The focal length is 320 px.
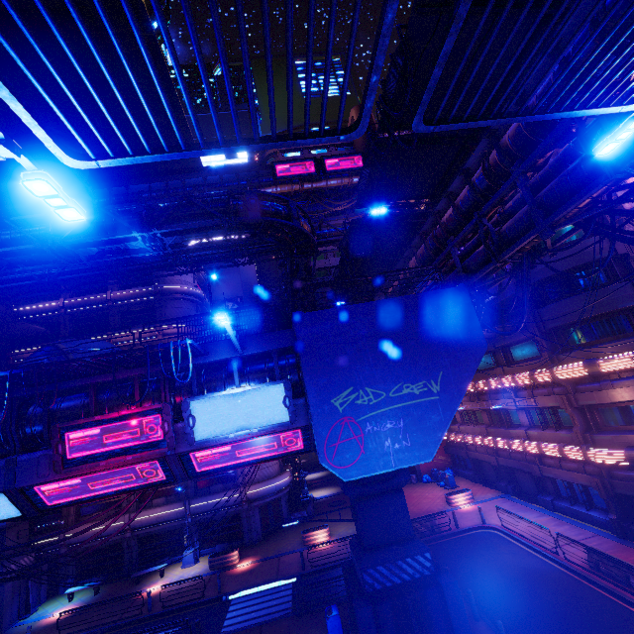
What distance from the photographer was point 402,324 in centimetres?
1247

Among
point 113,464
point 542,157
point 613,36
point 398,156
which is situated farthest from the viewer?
point 398,156

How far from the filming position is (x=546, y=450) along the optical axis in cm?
2097

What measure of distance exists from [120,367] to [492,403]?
89.2ft

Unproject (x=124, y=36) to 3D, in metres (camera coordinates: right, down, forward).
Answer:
(-28.95, -42.19, 47.62)

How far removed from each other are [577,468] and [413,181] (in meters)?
20.3

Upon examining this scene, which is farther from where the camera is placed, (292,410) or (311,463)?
(311,463)

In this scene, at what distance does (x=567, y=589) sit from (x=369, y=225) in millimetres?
19929

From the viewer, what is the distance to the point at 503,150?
11.9 meters

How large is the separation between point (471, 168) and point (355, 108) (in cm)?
4915

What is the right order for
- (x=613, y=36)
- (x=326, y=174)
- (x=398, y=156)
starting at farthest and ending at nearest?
(x=326, y=174)
(x=398, y=156)
(x=613, y=36)

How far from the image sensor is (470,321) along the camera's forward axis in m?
12.7

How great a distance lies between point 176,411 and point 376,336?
793cm

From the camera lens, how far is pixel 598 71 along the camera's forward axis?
28.2 feet

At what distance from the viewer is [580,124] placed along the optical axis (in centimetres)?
884

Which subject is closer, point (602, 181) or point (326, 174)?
point (602, 181)

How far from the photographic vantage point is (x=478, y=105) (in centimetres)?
1143

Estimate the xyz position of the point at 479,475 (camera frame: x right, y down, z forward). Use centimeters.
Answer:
(1594, 1546, 3102)

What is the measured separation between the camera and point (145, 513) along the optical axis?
27.1 m

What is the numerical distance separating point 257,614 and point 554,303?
24946 millimetres

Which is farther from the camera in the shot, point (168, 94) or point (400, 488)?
point (168, 94)

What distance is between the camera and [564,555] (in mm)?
16469

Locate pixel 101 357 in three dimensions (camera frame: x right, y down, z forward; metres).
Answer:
(-6.32, 1.18, 9.30)
